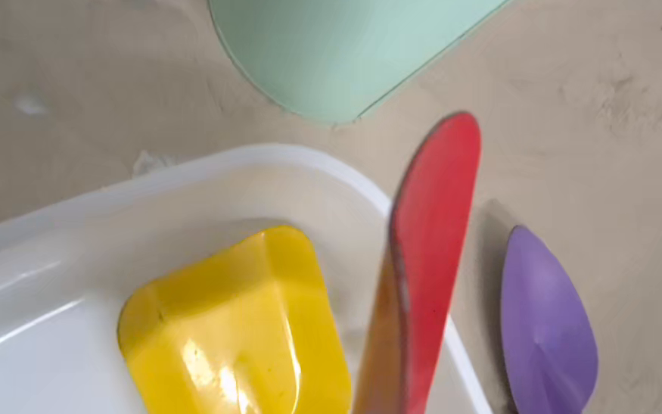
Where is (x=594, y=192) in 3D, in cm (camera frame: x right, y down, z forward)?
(17.4, -0.9, 32.9)

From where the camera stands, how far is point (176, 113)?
0.212m

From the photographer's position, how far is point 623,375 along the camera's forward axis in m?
0.298

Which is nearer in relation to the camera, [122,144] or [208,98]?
[122,144]

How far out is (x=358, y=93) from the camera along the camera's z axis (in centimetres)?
21.5

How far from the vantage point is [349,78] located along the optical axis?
20.4cm

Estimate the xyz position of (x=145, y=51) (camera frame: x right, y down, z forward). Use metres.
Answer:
(-0.076, -0.060, 0.213)

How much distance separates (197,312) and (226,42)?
11.5cm

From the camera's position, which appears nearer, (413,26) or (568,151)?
(413,26)

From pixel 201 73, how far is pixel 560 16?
0.275 m

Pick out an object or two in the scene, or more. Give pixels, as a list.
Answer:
- red shovel [427,272]

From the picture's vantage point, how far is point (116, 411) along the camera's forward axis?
0.172 meters

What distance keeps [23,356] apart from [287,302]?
0.085m

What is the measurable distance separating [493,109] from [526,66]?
5.1 cm

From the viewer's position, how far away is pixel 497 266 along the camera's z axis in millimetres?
274

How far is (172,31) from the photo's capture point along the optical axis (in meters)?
0.220

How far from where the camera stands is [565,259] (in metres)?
0.300
